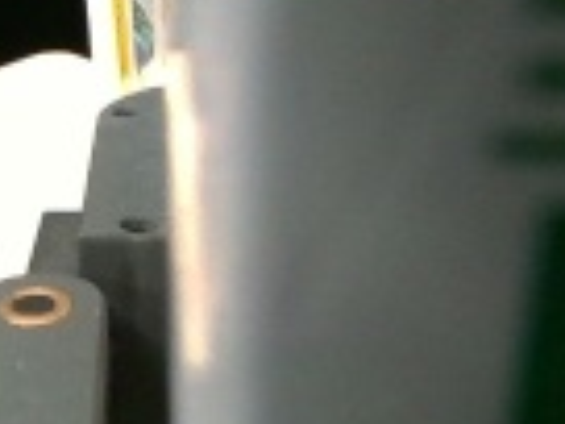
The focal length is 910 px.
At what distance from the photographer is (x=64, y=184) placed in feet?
1.916

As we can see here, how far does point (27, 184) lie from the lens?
583 millimetres

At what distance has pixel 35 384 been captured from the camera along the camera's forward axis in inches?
2.85

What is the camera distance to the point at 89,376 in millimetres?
74

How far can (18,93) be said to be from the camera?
2.329 feet
